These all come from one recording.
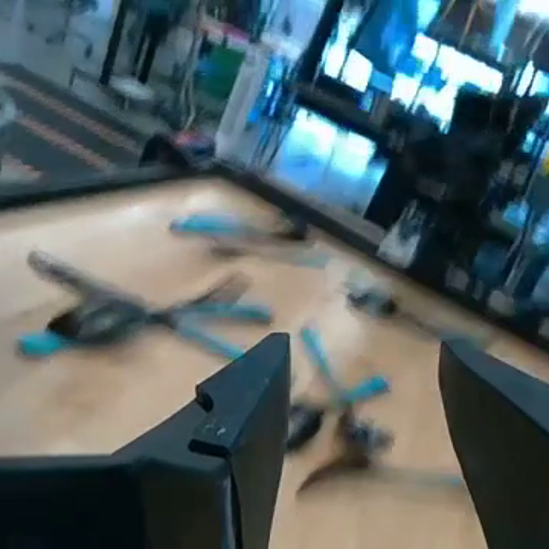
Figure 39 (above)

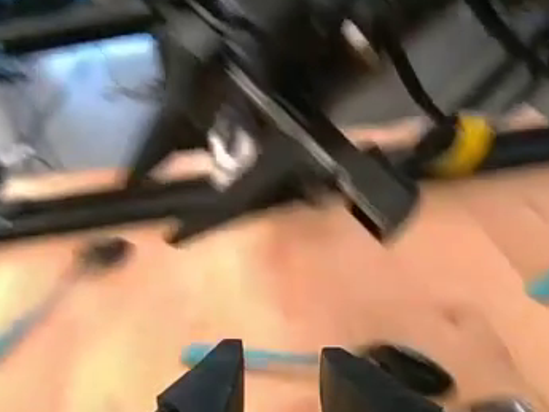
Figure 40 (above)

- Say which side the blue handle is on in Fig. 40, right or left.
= right
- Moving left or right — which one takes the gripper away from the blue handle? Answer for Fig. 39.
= right
